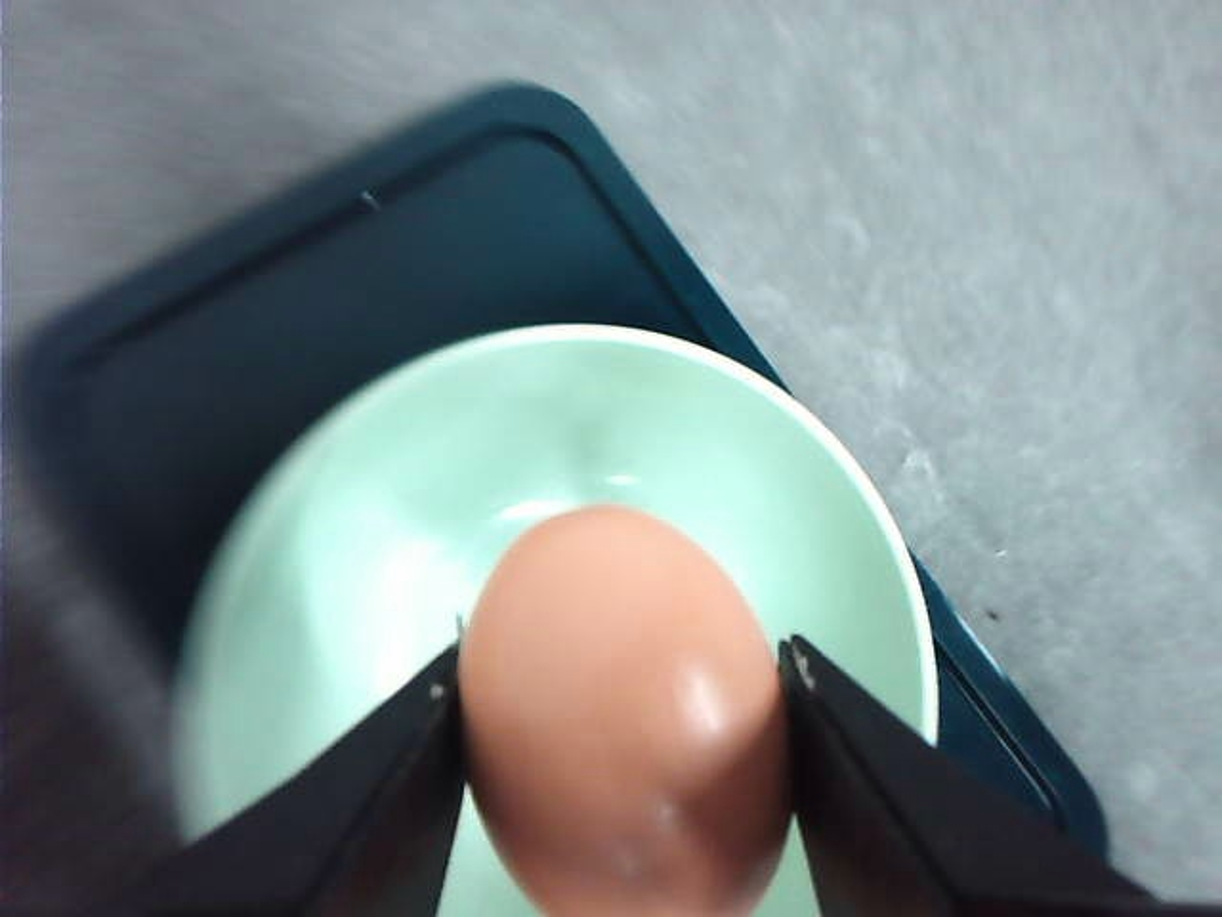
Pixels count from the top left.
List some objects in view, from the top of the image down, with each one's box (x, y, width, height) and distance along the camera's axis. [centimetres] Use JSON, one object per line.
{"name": "dark blue tray", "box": [19, 88, 1087, 764], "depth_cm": 20.8}
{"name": "light green bowl", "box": [176, 325, 762, 590], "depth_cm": 18.2}

